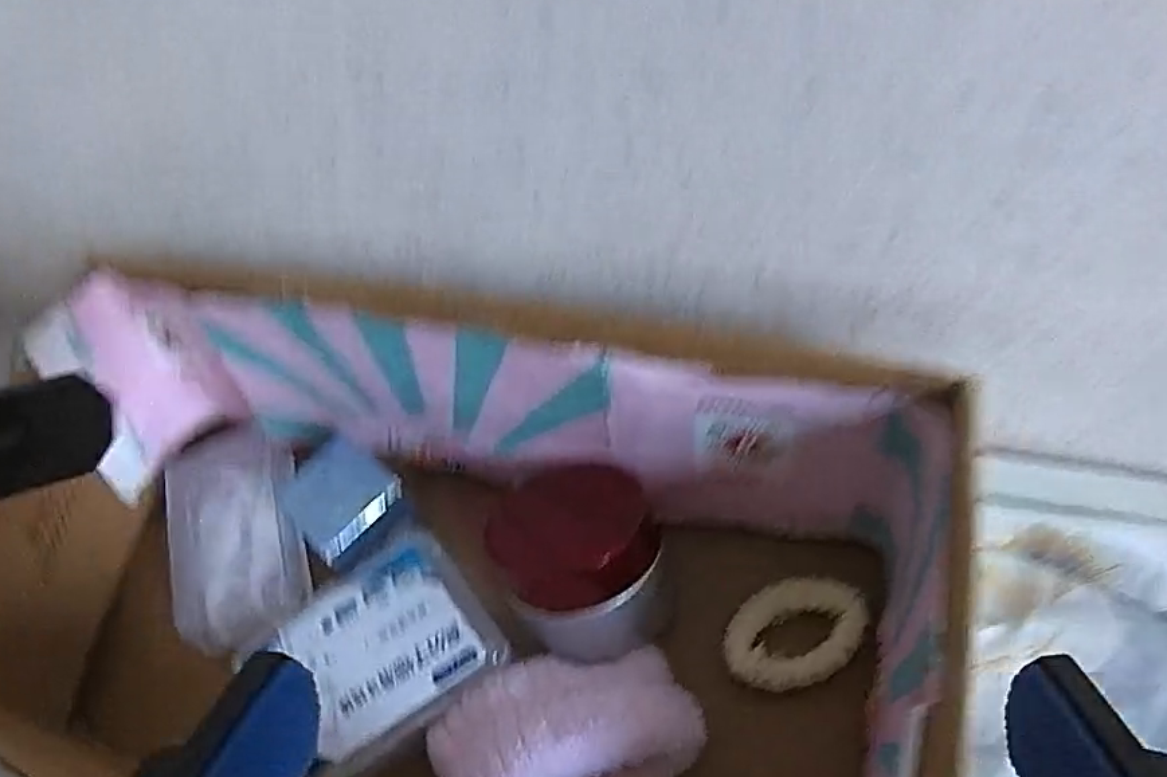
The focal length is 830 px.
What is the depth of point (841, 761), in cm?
23.9
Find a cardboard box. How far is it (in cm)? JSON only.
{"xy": [38, 636], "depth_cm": 23.7}
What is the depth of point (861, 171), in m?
0.18
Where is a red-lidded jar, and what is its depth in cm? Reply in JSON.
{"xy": [575, 540], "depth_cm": 24.2}
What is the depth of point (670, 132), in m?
0.18
